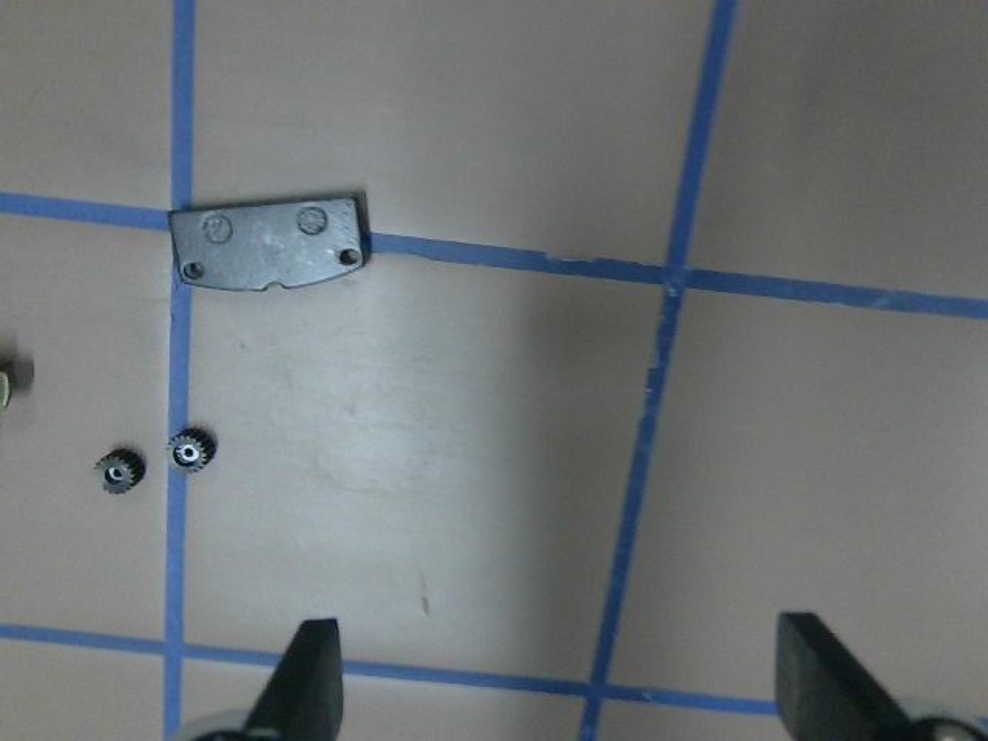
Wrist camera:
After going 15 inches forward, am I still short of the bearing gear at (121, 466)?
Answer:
No.
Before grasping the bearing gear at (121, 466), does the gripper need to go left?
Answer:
Yes.
